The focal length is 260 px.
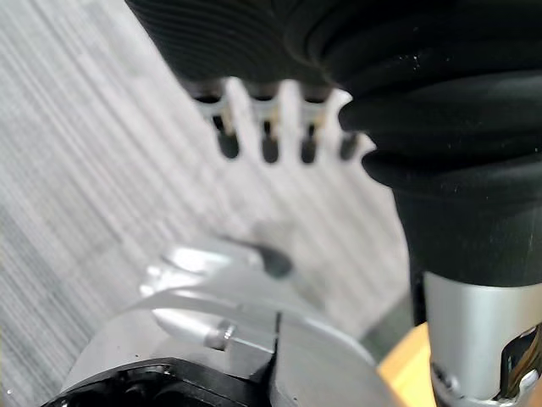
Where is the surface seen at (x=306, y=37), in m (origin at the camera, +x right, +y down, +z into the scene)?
(0.007, -0.044, 0.066)

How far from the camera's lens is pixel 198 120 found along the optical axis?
54.6cm

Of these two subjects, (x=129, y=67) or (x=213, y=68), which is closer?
(x=213, y=68)

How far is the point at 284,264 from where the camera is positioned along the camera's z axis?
0.569m

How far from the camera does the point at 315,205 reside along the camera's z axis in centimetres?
59.8

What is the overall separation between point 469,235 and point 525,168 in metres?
0.017

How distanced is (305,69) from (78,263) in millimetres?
561

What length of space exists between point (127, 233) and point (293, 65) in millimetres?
514

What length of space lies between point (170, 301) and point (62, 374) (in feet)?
1.705

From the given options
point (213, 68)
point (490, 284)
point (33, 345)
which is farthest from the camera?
point (33, 345)

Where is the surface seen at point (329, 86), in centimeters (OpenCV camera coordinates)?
(2.3, -5.7, 11.8)

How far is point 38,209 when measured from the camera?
470 mm

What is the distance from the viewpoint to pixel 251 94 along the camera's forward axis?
128 mm

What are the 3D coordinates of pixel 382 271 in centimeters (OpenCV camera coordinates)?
(24.8, 14.6, 61.8)

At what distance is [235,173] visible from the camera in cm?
55.6

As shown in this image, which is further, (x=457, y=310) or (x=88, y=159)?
(x=88, y=159)

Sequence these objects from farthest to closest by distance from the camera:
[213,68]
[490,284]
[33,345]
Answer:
[33,345] → [213,68] → [490,284]

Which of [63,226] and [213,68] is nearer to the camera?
[213,68]

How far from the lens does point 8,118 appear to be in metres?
0.464

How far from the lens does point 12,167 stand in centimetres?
46.3

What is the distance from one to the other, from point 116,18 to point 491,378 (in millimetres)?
732

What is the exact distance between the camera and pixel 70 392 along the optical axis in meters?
0.092

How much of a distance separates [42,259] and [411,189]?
62.2cm
